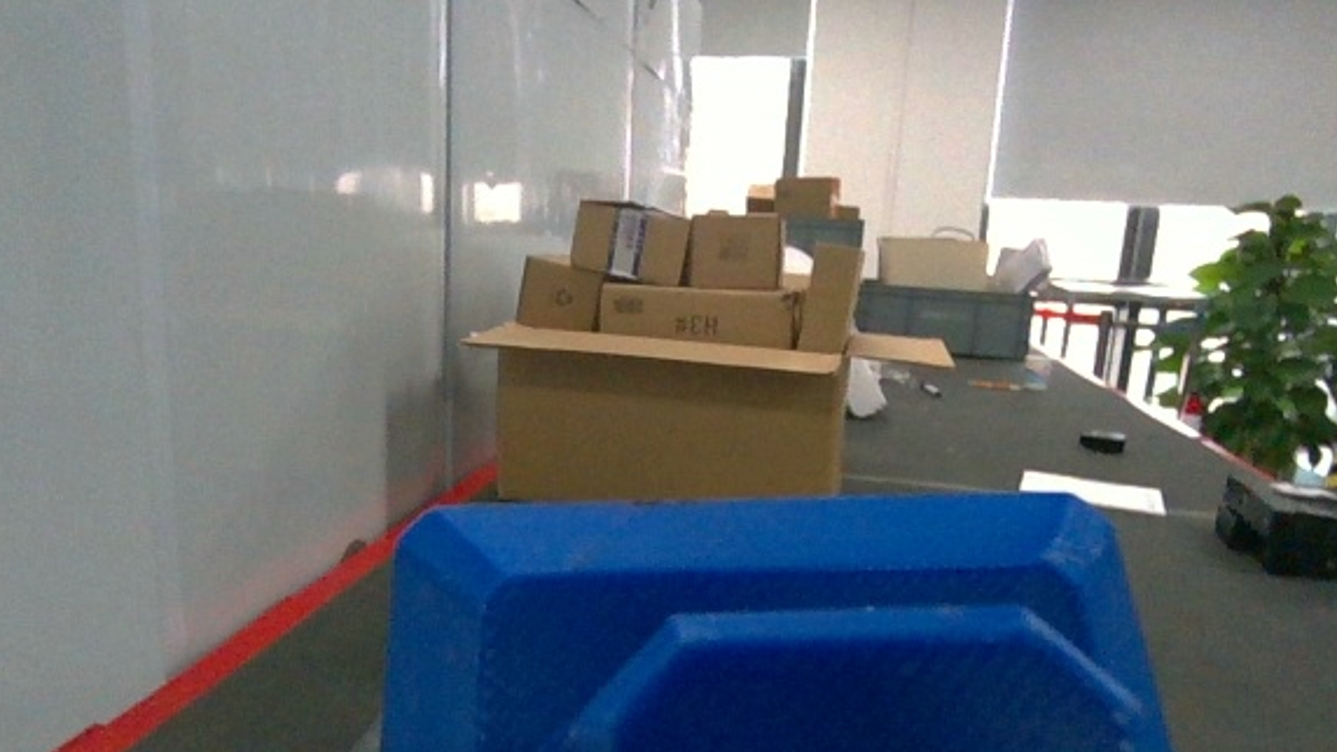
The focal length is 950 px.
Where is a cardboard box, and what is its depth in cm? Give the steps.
Location: (735, 248)
Edge pixels: (690, 251), (781, 251)
Span in pixels = 781 - 690 = 91 px
Physical span ≈ 12.5 cm
Distance = focal length · physical span / span in pixels = 950 · 12.5 / 91 = 130.5 cm
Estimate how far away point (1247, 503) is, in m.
1.283
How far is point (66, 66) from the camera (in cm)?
67.1
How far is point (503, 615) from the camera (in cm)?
6.7
